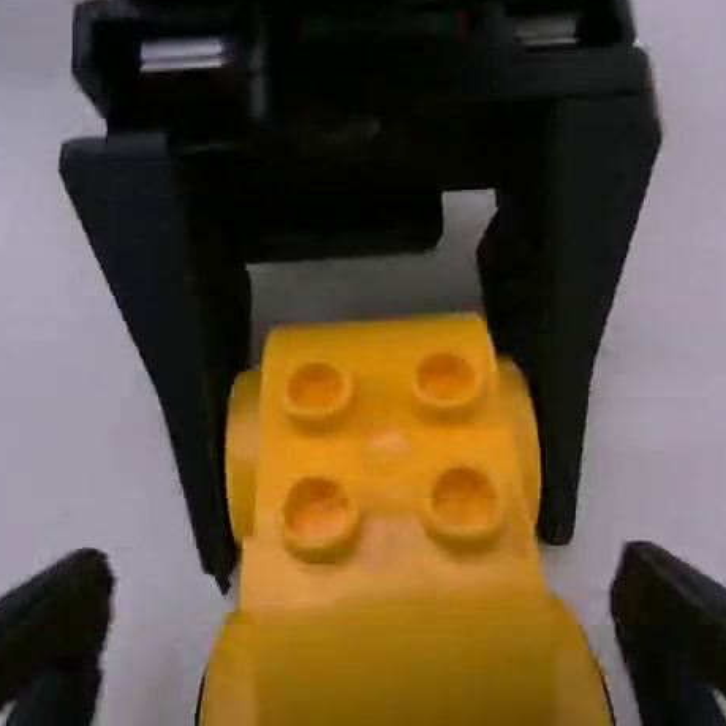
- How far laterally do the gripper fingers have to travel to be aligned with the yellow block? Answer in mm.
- Right 3 mm
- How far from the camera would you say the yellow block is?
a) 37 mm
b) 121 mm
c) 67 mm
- c)
